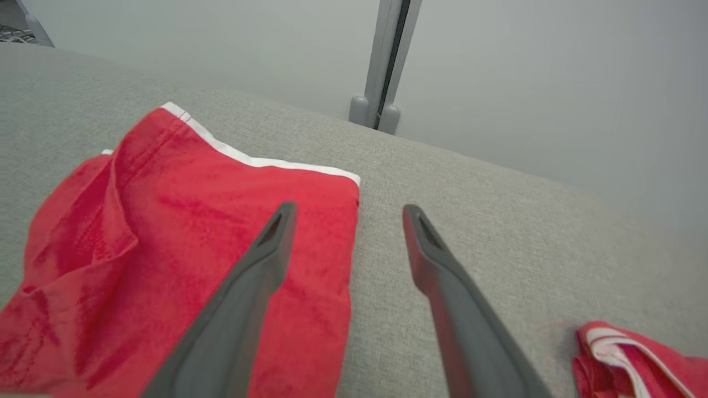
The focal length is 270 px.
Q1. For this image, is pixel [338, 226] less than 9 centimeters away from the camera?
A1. no

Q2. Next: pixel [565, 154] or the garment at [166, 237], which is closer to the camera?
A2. garment at [166, 237]

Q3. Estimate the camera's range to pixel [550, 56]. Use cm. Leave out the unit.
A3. 42.0

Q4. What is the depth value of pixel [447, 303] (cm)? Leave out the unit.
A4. 6.9

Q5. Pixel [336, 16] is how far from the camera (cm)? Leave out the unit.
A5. 47.6

